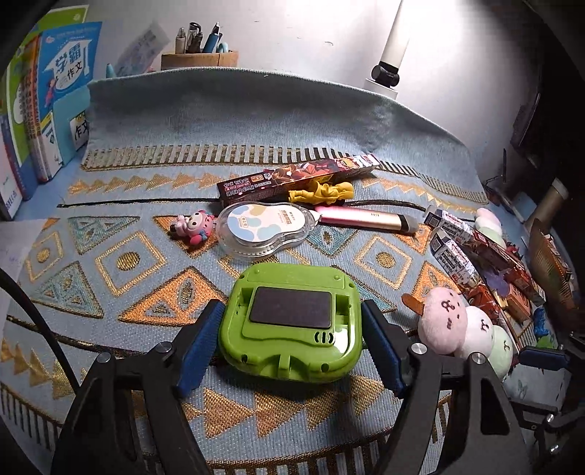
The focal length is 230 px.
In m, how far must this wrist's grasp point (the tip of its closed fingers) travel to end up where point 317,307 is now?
0.031

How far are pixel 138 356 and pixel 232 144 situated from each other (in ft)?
0.742

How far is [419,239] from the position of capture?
205mm

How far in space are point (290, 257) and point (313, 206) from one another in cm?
5.3

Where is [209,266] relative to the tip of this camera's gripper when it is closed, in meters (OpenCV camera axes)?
(-0.053, -0.020, 0.010)

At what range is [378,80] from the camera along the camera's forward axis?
209 millimetres

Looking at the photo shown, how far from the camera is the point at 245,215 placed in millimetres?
155

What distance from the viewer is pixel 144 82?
0.487 ft

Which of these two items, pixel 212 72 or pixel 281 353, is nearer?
pixel 281 353

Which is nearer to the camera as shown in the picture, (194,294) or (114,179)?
(194,294)

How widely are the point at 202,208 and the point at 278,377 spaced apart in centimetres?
14.0

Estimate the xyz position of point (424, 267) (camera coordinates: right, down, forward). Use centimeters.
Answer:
(12.4, 2.1, 18.1)

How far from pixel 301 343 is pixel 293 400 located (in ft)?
0.129

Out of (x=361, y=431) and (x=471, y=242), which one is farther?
(x=471, y=242)

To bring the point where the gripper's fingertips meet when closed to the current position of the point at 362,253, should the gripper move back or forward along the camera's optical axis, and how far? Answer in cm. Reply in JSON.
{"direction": "forward", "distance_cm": 4.5}

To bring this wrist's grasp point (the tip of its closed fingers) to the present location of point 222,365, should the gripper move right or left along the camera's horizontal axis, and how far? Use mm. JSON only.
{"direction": "left", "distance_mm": 36}

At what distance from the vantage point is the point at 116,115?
0.166 metres

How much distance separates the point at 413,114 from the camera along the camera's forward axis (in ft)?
0.772

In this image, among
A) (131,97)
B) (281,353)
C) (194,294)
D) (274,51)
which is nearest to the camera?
(281,353)

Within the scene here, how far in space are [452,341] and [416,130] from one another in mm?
290

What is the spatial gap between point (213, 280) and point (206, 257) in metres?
0.019

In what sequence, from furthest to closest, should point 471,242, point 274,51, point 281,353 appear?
point 274,51 → point 471,242 → point 281,353

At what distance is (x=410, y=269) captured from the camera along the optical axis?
0.175 meters

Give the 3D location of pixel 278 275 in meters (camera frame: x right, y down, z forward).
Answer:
(-0.006, 0.017, 0.119)

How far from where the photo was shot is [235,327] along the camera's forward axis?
98mm

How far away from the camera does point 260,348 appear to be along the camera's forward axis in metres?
0.090

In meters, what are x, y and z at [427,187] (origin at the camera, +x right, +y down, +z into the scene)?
(0.194, -0.080, 0.267)
